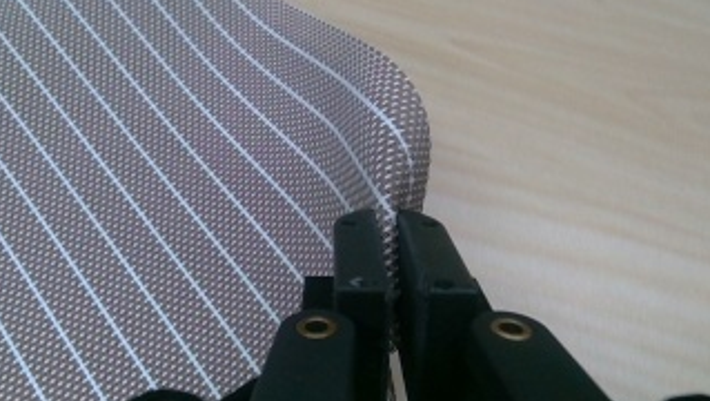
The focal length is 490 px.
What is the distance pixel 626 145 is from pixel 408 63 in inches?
3.56

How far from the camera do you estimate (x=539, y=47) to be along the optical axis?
213mm

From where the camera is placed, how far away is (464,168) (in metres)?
0.180

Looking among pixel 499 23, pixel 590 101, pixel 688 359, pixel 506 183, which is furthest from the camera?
pixel 499 23

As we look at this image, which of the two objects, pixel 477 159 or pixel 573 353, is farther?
pixel 477 159

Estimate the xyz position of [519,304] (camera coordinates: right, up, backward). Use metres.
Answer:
(0.052, -0.033, -0.155)

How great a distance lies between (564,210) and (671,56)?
0.098 metres

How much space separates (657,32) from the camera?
0.722 ft

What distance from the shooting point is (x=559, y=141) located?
7.39 inches

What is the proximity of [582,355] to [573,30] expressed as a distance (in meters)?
0.145

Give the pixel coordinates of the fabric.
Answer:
(87,203)

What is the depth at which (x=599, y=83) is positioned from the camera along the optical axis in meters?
0.204

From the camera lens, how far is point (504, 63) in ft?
0.681

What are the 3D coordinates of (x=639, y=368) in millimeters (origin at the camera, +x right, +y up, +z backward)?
(85, -50, -146)

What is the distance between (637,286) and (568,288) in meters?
0.023

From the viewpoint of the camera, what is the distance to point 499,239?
6.53 inches

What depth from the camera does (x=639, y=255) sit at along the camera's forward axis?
165mm

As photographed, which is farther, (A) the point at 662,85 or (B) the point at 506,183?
(A) the point at 662,85
